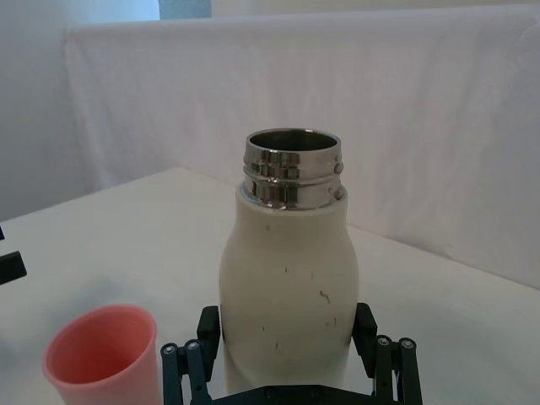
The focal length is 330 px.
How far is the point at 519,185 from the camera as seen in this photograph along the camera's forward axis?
36.8 cm

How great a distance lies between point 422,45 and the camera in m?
0.379

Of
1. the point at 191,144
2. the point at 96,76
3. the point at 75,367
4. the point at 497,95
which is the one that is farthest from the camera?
the point at 96,76

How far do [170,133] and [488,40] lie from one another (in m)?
0.609

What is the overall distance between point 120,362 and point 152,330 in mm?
64

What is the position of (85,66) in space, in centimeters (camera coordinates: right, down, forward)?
(-49.0, -37.2, 86.4)

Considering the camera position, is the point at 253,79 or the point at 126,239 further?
the point at 253,79

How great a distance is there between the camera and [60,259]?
0.454 m

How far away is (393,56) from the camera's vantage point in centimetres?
40.2

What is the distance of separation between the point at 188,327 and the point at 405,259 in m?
0.296

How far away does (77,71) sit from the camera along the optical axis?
2.845 ft

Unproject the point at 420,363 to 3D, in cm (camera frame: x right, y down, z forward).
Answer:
(13.6, 14.3, 30.4)

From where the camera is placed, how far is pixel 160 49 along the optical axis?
0.660 m

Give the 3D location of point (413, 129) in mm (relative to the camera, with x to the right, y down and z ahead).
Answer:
(178, -99, 419)

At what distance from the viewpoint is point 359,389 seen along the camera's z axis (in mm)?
280

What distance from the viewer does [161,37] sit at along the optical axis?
645 millimetres

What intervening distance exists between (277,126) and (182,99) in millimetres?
242

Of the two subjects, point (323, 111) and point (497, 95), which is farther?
point (323, 111)

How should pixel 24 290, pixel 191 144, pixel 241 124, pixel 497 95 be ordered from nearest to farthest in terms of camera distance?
pixel 497 95
pixel 24 290
pixel 241 124
pixel 191 144

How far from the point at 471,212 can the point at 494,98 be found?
136 mm

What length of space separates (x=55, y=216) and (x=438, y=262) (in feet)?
2.019

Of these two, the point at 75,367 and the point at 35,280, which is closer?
the point at 75,367

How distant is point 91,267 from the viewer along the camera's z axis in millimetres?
435
